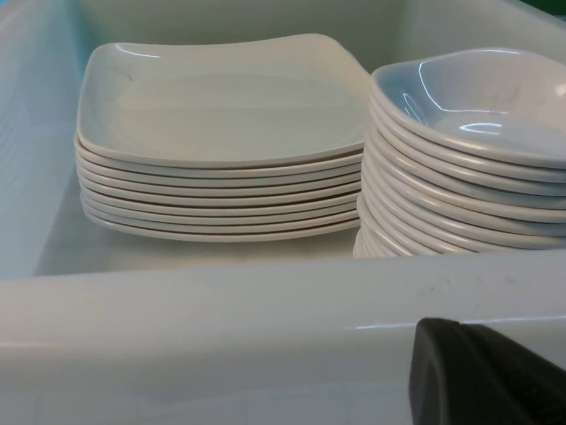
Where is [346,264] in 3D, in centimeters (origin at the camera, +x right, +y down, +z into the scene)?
(1.7, 1.4, 14.7)

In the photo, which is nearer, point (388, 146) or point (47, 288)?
point (47, 288)

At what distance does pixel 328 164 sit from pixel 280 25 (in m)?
0.251

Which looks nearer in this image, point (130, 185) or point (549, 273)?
point (549, 273)

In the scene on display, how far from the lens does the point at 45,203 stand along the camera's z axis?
40.3 centimetres

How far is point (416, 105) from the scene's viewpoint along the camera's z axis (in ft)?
0.991

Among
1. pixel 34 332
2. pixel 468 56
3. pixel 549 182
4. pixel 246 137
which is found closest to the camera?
pixel 34 332

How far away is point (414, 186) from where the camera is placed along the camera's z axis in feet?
0.803

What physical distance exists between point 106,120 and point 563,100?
1.012ft

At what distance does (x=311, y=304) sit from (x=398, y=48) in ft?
1.583

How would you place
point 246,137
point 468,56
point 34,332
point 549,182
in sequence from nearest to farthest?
point 34,332, point 549,182, point 468,56, point 246,137

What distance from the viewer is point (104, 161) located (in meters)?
0.340

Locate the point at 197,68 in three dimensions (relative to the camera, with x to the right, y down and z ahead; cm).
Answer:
(-7.8, -13.2, 50.0)

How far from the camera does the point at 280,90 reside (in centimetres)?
48.2

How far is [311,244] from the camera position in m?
0.384

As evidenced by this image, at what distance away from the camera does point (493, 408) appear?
0.085 meters

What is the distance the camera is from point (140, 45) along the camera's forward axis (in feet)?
1.647

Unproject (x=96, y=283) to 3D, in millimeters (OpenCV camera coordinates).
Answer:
(-49, 19, 141)

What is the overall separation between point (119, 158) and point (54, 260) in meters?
0.098

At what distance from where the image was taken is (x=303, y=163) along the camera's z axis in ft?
1.152

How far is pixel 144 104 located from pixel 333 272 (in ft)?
1.152

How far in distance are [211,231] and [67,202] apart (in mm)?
144

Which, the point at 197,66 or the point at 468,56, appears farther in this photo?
the point at 197,66
